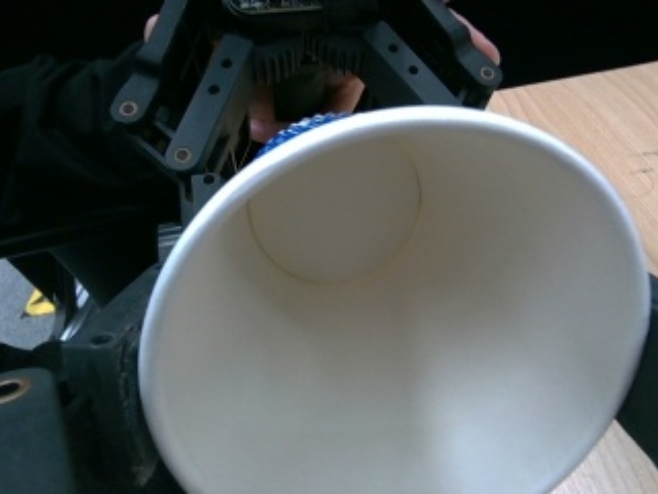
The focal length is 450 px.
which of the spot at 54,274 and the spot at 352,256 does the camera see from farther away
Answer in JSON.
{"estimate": "spot at 54,274"}
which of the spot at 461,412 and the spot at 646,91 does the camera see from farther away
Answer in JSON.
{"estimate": "spot at 646,91"}
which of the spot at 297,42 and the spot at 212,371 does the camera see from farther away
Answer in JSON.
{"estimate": "spot at 297,42"}
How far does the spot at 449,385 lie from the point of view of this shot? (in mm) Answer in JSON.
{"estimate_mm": 93}
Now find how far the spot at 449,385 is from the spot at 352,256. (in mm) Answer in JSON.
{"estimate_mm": 44}
